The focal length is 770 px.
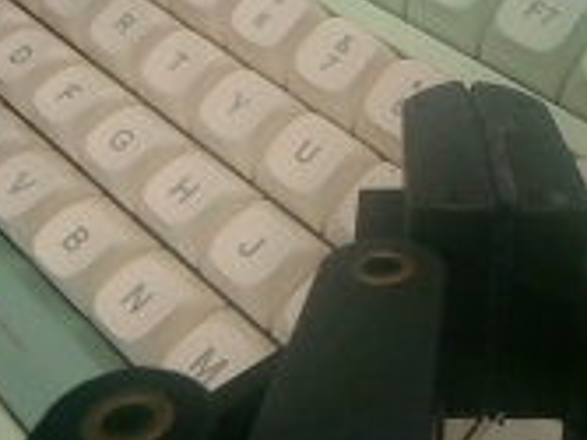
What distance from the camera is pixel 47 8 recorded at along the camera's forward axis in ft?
0.59

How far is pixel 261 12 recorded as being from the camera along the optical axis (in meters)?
0.15

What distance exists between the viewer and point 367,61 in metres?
0.14

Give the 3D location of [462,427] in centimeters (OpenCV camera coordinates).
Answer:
(2.5, 3.0, 11.3)

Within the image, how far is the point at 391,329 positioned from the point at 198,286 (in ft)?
0.26

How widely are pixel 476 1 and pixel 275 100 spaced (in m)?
0.04

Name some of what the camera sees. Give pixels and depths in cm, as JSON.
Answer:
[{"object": "keyboard", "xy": [195, 86], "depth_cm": 15.5}]

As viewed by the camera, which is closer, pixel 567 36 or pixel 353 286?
pixel 353 286

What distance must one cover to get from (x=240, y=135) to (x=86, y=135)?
0.03m

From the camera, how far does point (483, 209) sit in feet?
0.24

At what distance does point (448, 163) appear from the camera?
8.1cm

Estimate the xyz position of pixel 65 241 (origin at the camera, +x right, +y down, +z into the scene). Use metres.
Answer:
(-0.040, 0.003, 0.147)

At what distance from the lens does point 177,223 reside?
142 millimetres

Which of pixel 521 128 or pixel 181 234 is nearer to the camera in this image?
pixel 521 128

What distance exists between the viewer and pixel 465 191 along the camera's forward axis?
0.08m

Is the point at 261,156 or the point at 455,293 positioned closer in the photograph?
the point at 455,293

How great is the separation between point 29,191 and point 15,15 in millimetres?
50

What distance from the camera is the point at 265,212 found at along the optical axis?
13.9cm
